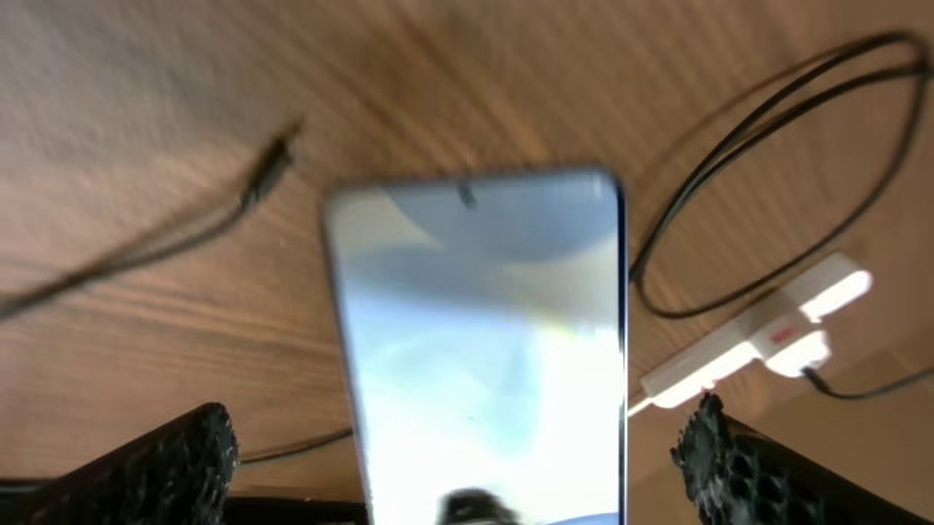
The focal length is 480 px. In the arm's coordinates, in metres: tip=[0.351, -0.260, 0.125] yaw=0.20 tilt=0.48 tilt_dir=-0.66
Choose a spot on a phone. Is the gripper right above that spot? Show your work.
Phone: pixel (523, 410)
Going straight down, the gripper lands at: (355, 113)
Error right in the picture ≈ 0.022 m
Error up in the picture ≈ -0.035 m
Picture right, in the arm's axes = (cos(yaw), sin(yaw)) = (cos(0.20), sin(0.20)) = (0.980, 0.199)
Picture up, in the arm's axes = (-sin(yaw), cos(yaw)) = (-0.199, 0.980)
Move = error right × picture right + error up × picture up = 0.022 × (0.980, 0.199) + (-0.035) × (-0.199, 0.980) = (0.029, -0.030) m
New position = tip + move = (0.351, -0.260) + (0.029, -0.030) = (0.380, -0.290) m
Length of the move = √(0.029² + (-0.030)²) = 0.042 m
Lined up (within 0.02 m)? 0.042 ≥ 0.02, so no
